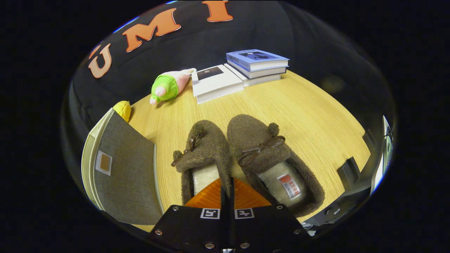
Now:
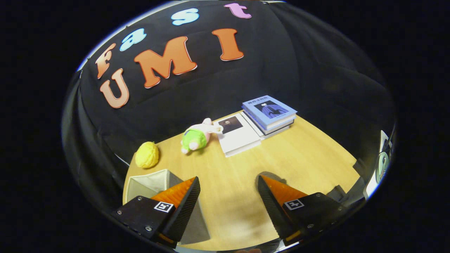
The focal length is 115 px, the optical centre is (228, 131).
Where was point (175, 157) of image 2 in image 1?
[145, 113]
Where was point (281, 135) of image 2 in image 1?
[270, 84]
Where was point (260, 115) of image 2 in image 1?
[244, 58]
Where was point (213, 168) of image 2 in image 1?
[180, 117]
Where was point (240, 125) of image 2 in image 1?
[220, 72]
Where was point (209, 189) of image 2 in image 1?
[169, 143]
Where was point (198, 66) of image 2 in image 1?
[182, 27]
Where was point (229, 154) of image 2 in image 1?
[201, 100]
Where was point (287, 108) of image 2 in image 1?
[277, 56]
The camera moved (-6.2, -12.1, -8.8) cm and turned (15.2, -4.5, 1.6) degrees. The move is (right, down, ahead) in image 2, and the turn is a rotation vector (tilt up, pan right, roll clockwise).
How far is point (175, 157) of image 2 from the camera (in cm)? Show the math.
Same point in image 1: (145, 113)
Lens distortion: too large to triangulate
Estimated depth ≈ 53.1 cm
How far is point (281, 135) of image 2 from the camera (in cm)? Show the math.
Same point in image 1: (270, 84)
Lens distortion: too large to triangulate
Estimated depth ≈ 47.6 cm
